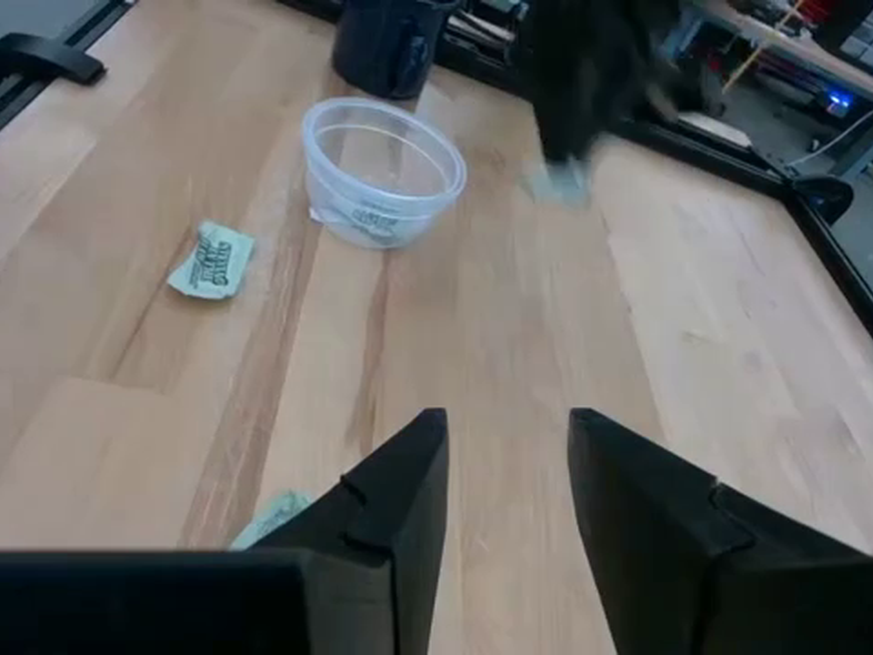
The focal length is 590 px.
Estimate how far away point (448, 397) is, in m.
0.323
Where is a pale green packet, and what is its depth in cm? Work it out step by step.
Location: (210, 275)
Edge pixels: (191, 255), (242, 275)
Size in the image = sqrt((242 - 191)**2 + (275 - 255)**2) = 55 px
True size ~ 2.9 cm
Distance = focal length * true size / size in the image = 590 * 2.9 / 55 = 31.1 cm
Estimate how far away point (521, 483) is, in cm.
30.4
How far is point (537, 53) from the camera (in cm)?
29.8
